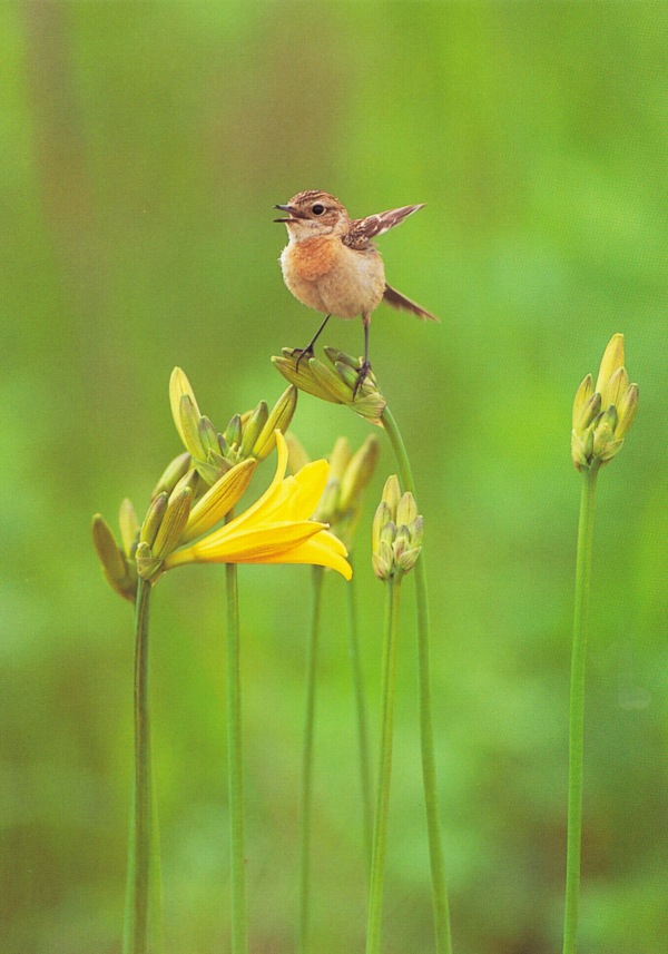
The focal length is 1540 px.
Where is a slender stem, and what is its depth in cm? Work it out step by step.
Location: (577, 708)
Opposite edges: (570, 952), (587, 471)
Size in the image = √((587 - 570)² + (952 - 471)²) = 481 px
Real size ≈ 24.7 cm
Depth = focal length · real size / size in the image = 1540 · 24.7 / 481 = 79.1 cm
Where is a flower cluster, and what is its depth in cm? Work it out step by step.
Location: (217, 498)
Opposite edges: (95, 544), (326, 466)
Size in the image = √((326 - 95)² + (544 - 466)²) = 244 px
Real size ≈ 12.0 cm
Depth = focal length · real size / size in the image = 1540 · 12.0 / 244 = 75.7 cm
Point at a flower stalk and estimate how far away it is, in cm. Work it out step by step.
Location: (589, 459)
Opposite edges: (567, 953), (616, 334)
Size in the image = √((616 - 567)² + (953 - 334)²) = 621 px
Real size ≈ 30.6 cm
Depth = focal length · real size / size in the image = 1540 · 30.6 / 621 = 75.9 cm
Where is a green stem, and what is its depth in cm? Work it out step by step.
Location: (383, 773)
Opposite edges: (373, 953), (396, 579)
Size in the image = √((396 - 373)² + (953 - 579)²) = 375 px
Real size ≈ 18.6 cm
Depth = focal length · real size / size in the image = 1540 · 18.6 / 375 = 76.4 cm
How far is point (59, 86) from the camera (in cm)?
108.9
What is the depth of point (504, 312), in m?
1.175
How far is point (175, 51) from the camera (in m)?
1.115
